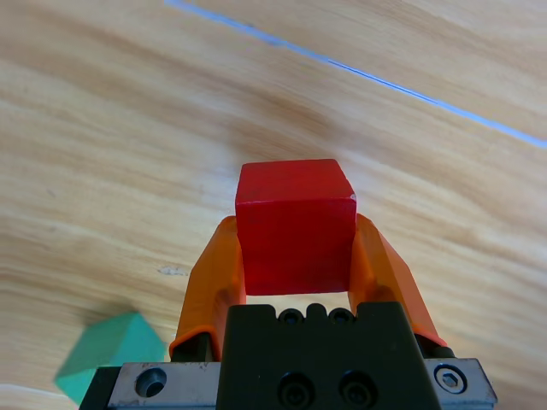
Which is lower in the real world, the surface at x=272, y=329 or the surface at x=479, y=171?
The surface at x=479, y=171.
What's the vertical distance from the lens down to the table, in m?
0.164 m.
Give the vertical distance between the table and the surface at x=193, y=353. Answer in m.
0.106 m.
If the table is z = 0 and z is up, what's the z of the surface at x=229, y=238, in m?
0.063 m.
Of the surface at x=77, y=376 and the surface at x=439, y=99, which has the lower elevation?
The surface at x=439, y=99.
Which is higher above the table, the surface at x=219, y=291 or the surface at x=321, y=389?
The surface at x=321, y=389.
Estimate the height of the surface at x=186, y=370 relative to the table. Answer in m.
0.114 m.
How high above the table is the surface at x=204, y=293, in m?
0.089 m.
